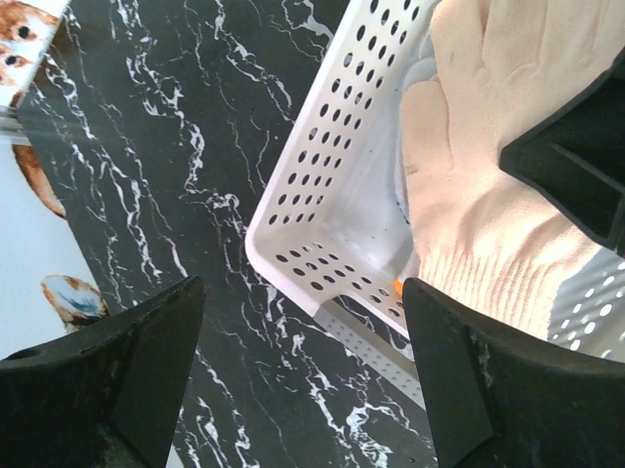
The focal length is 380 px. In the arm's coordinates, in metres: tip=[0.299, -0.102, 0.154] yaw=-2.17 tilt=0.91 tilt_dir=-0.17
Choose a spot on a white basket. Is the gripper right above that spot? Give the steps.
White basket: at (328, 234)
Where the gripper would land: (401, 250)
Gap right in the image ≈ -0.056 m
Gap up in the image ≈ 0.010 m
Image right, in the arm's axes = (cos(yaw), sin(yaw)) = (cos(-2.17), sin(-2.17)) = (-0.564, -0.826)
Image up, in the arm's axes = (-sin(yaw), cos(yaw)) = (0.826, -0.564)
Move = gap right × image right + gap up × image up = -0.056 × (-0.564, -0.826) + 0.010 × (0.826, -0.564) = (0.040, 0.041) m
Goal = tip + move = (0.299, -0.102) + (0.040, 0.041) = (0.339, -0.061) m
Length of the move = √(0.040² + 0.041²) = 0.057 m
Lined up (within 0.02 m)? 0.057 ≥ 0.02, so no
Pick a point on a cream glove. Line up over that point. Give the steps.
Cream glove: at (495, 246)
Where the gripper would land: (401, 250)
Gap right in the image ≈ 0.063 m
Gap up in the image ≈ 0.010 m
Image right, in the arm's axes = (cos(yaw), sin(yaw)) = (cos(-2.17), sin(-2.17)) = (-0.564, -0.826)
Image up, in the arm's axes = (-sin(yaw), cos(yaw)) = (0.826, -0.564)
Move = gap right × image right + gap up × image up = 0.063 × (-0.564, -0.826) + 0.010 × (0.826, -0.564) = (-0.027, -0.058) m
Goal = tip + move = (0.299, -0.102) + (-0.027, -0.058) = (0.272, -0.160) m
Length of the move = √((-0.027)² + (-0.058)²) = 0.064 m
Already lined up (within 0.02 m)? 0.064 ≥ 0.02, so no
